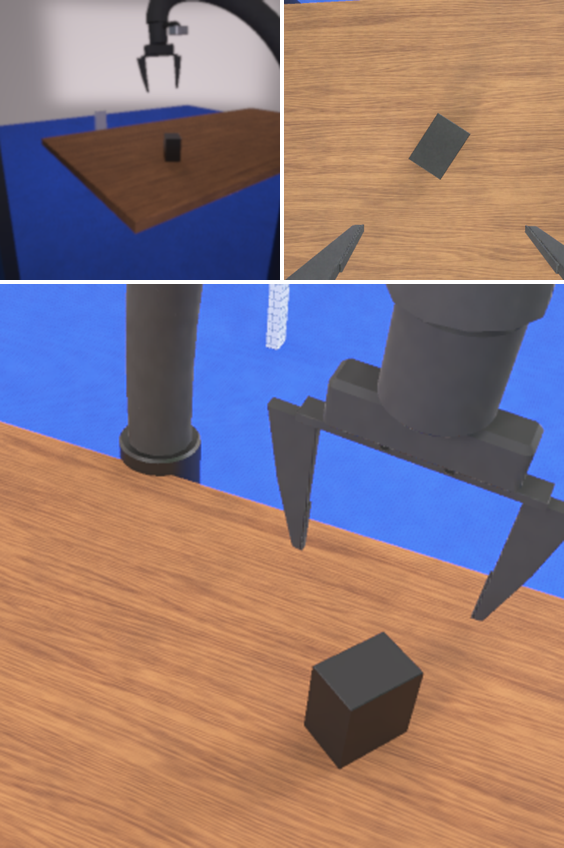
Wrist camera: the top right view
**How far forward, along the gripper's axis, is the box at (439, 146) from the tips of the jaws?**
0.144 metres.

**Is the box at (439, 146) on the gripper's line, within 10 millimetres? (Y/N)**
N

